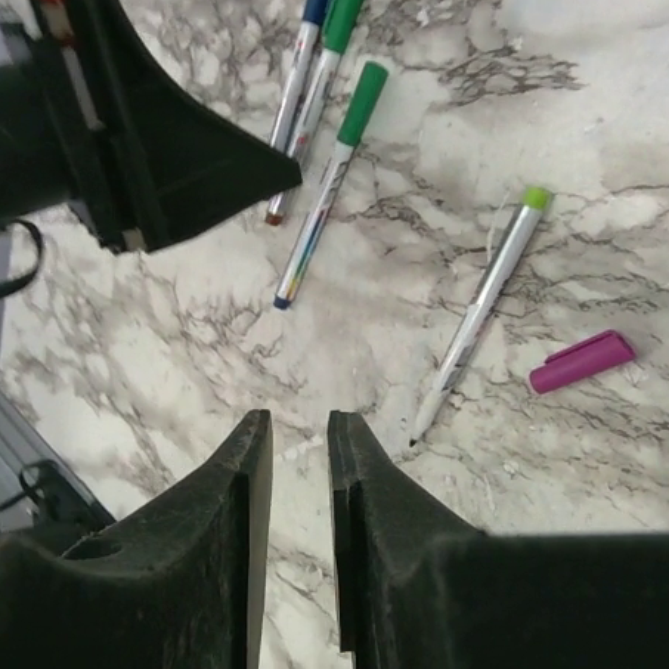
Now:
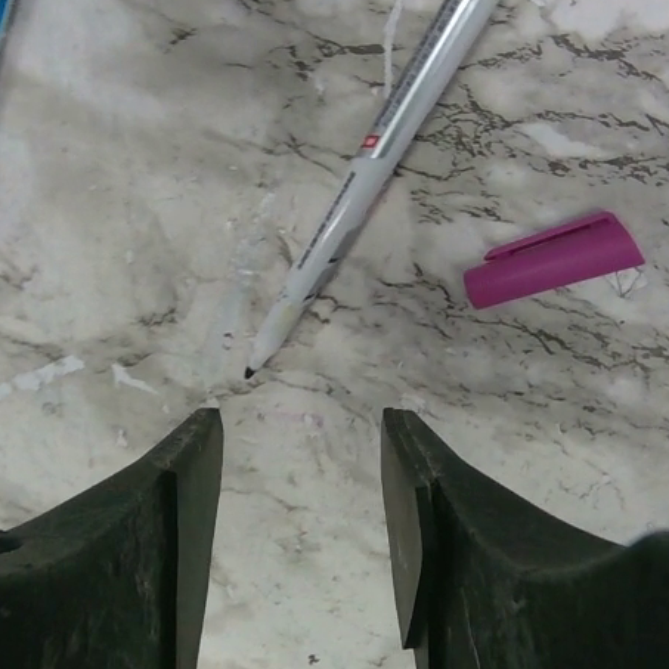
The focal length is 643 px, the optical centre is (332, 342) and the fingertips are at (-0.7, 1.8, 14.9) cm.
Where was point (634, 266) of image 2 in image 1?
[633, 364]
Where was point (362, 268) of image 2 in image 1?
[479, 374]
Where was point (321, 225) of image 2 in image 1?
[449, 345]
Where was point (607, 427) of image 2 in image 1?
[640, 485]
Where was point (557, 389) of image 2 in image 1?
[602, 455]
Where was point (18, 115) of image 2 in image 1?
[310, 295]
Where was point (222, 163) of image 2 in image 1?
[405, 315]
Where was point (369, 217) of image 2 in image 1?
[481, 341]
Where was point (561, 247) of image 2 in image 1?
[584, 353]
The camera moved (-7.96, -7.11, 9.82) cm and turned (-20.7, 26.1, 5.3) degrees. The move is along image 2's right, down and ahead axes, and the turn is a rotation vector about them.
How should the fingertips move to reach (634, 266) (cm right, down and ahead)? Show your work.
Same point in image 1: (633, 364)
Lens distortion: small
Corrected for the turn = (633, 364) rotated by (20.7, -26.1, -5.3) degrees = (316, 116)
Shift in x = 316 - 634 = -318 px
Pixels from centre = 316 - 332 = -16 px
Depth = (focal length · move right - pixels from centre · move ahead) / shift = (643 · (-7.96) - (-16) · 9.82) / (-318) = (-5118.28 - (-157.12)) / (-318) = -4961.16 / (-318) = 15.6 cm
Right of the camera = (x - centre x) · depth / focal length = (634 - 332) · 15.6 / 643 = 7.3 cm
Down from the camera = (y - centre y) · depth / focal length = (266 - 342) · 15.6 / 643 = -1.8 cm
From the fingertips = (right, down, depth) - fingertips = (7.3, -1.8, 15.6) - (-0.7, 1.8, 14.9) = (8.0, -3.6, 0.7) cm
If I closed now, would that point be between the fingertips? no
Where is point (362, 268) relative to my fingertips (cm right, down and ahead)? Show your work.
Same point in image 1: (479, 374)
Lens distortion: small
Corrected for the turn = (479, 374) rotated by (20.7, -26.1, -5.3) degrees = (169, 130)
Shift in x = 169 - 362 = -193 px
Pixels from centre = 169 - 332 = -163 px
Depth = (focal length · move right - pixels from centre · move ahead) / shift = (643 · (-7.96) - (-163) · 9.82) / (-193) = (-5118.28 - (-1600.66)) / (-193) = -3517.62 / (-193) = 18.2 cm
Right of the camera = (x - centre x) · depth / focal length = (362 - 332) · 18.2 / 643 = 0.8 cm
Down from the camera = (y - centre y) · depth / focal length = (268 - 342) · 18.2 / 643 = -2.1 cm
From the fingertips = (right, down, depth) - fingertips = (0.8, -2.1, 18.2) - (-0.7, 1.8, 14.9) = (1.5, -3.9, 3.3) cm
If I closed now, would that point be between the fingertips? no
